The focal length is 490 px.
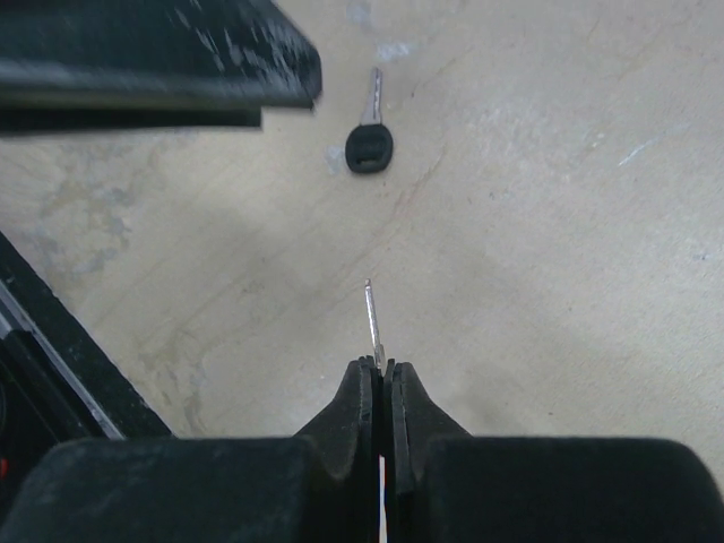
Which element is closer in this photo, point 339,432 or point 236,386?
point 339,432

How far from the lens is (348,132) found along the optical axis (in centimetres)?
28.1

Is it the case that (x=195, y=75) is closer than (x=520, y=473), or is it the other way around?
(x=520, y=473)

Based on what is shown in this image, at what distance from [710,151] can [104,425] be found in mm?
357

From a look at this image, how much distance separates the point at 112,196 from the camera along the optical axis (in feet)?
1.10

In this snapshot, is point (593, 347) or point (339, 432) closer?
point (339, 432)

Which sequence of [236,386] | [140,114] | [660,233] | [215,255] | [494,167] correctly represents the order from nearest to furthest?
[140,114] → [660,233] → [494,167] → [236,386] → [215,255]

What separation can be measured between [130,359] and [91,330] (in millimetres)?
38

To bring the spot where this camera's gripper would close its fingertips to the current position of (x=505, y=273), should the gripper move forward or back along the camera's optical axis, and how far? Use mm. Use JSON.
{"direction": "forward", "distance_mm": 89}

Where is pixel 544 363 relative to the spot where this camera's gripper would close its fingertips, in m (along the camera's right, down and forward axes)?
(0.078, 0.005, 0.075)

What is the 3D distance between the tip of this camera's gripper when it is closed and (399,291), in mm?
110

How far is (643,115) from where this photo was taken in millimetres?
227

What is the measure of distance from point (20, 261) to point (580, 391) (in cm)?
36.7

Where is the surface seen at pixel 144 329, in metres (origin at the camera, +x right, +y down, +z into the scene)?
(-0.131, 0.035, 0.303)

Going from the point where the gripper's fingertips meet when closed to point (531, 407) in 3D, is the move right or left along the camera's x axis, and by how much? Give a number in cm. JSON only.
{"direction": "right", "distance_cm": 7.1}

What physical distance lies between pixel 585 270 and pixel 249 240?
183 millimetres

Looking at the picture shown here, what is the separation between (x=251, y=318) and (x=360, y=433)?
0.20 meters

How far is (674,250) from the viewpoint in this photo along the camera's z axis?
0.691 feet

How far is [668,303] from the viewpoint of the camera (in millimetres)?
207

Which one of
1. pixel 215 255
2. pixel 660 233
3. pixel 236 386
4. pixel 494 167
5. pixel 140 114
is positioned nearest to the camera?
pixel 140 114

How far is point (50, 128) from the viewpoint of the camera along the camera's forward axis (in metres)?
0.15

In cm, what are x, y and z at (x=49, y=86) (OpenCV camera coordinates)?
(-5.5, -3.2, 8.9)

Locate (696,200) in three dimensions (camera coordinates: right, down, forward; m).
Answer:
(0.151, -0.032, 0.212)

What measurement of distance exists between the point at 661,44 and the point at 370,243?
0.17 meters

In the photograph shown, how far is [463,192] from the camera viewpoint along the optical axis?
25.0 cm

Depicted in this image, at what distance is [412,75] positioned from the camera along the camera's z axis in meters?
0.27

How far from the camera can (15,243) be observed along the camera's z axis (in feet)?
1.17
